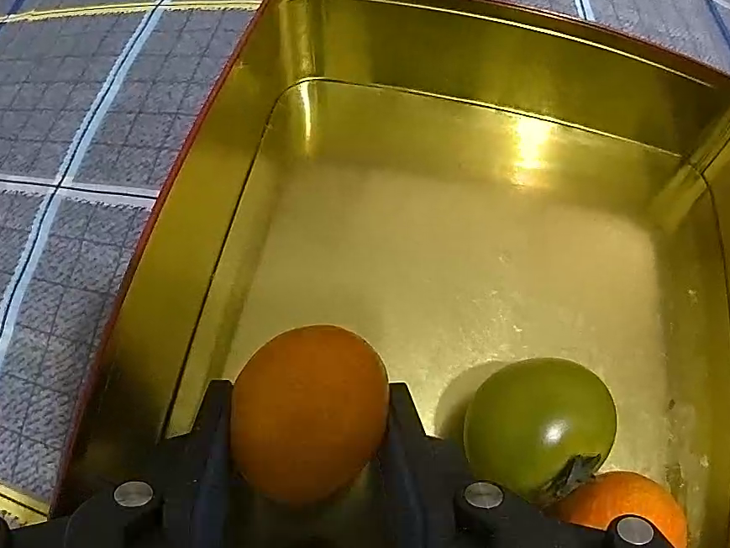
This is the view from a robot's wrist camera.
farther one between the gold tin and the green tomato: the gold tin
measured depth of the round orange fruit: 100 millimeters
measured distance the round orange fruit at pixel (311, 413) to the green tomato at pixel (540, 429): 50 millimeters
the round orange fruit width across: 33 millimeters
